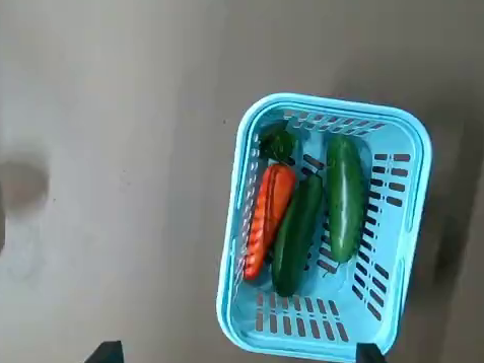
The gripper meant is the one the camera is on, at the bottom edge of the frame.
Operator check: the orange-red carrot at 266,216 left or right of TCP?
Pretty sure it's right.
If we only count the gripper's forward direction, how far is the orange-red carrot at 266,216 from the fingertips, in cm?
About 36.7 cm.
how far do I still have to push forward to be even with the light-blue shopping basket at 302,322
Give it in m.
Still 0.318 m.
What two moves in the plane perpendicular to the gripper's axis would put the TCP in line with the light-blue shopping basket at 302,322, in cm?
Move the gripper 5.5 cm to the right and 12.5 cm down.
